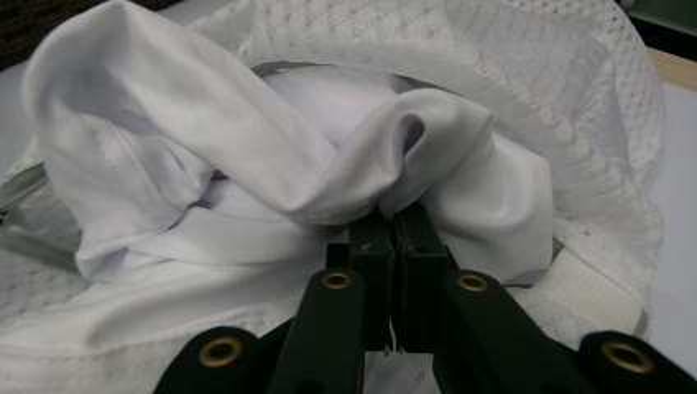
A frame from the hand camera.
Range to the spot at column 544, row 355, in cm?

Around 5.4 cm

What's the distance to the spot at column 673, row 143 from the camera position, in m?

Around 0.207 m

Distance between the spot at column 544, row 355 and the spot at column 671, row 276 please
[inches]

Around 6.2 in

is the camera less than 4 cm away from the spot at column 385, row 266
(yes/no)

No

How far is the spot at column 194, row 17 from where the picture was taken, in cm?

Around 28.5 cm

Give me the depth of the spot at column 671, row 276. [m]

Around 0.159 m

